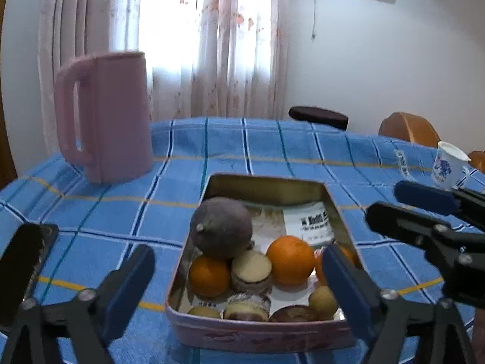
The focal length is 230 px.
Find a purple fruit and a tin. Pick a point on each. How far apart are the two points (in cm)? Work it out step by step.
Purple fruit: at (222, 227), depth ≈ 16.5 cm
Tin: at (263, 335), depth ≈ 12.2 cm
Difference in the image plane ≈ 7.0 cm
Depth difference = 16.5 - 12.2 = 4.3 cm
Straight-line distance = √(difference in the image plane² + depth difference²) = √(7.0² + 4.3²) = 8.2 cm
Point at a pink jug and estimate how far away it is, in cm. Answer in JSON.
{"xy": [108, 119], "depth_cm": 30.4}
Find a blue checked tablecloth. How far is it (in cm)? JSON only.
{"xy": [112, 213], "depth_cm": 26.9}
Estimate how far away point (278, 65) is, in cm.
219.1
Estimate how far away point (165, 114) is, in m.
1.21
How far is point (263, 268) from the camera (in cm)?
17.8
